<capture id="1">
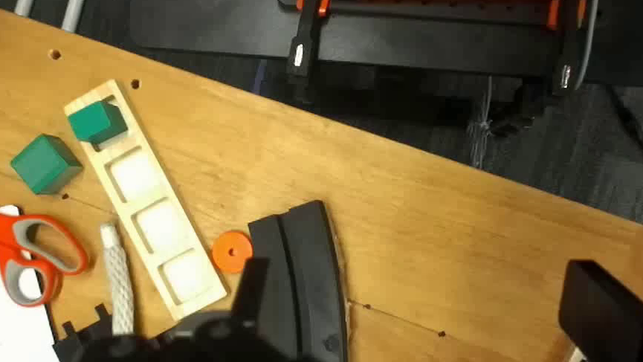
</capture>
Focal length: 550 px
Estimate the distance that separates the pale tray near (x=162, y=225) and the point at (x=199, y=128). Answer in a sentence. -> The distance is about 93mm.
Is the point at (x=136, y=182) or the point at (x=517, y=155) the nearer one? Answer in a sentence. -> The point at (x=136, y=182) is closer.
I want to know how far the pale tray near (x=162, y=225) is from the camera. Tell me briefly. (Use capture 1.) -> Somewhere near 489mm.
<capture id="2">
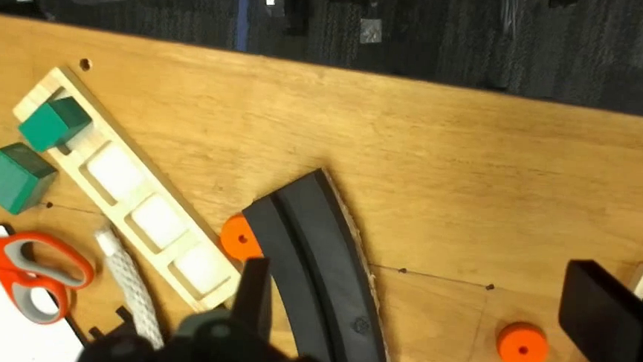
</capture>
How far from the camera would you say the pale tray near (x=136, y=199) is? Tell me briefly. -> About 432mm.
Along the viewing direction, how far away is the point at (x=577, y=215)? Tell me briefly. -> Somewhere near 401mm.
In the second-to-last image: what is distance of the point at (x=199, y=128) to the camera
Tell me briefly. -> Maybe 490mm.
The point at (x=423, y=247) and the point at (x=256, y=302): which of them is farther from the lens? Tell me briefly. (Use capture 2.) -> Farther: the point at (x=423, y=247)
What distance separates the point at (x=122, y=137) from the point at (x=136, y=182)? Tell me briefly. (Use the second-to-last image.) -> ~42mm
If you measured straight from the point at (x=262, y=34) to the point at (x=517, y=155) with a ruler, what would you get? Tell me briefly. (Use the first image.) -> Approximately 893mm.
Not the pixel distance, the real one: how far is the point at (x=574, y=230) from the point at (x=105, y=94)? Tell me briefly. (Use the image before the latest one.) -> Straight line: 423mm.
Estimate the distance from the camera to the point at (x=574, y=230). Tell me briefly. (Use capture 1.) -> Around 461mm.
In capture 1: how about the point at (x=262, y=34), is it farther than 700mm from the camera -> no
